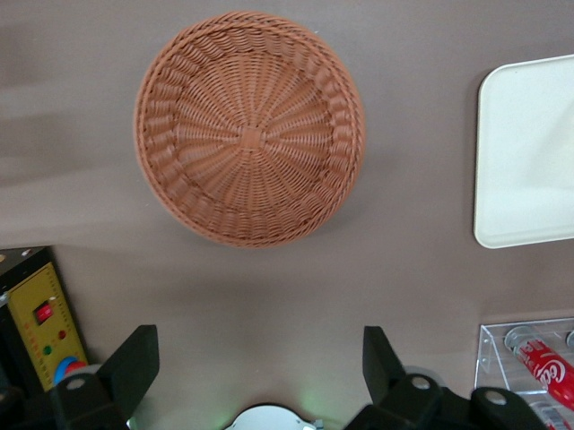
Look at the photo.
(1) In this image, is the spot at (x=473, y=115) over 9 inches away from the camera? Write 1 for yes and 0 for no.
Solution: 1
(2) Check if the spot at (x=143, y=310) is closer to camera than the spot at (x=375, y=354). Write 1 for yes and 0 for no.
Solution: 0
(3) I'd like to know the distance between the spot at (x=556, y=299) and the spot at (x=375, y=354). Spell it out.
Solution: twenty-five inches
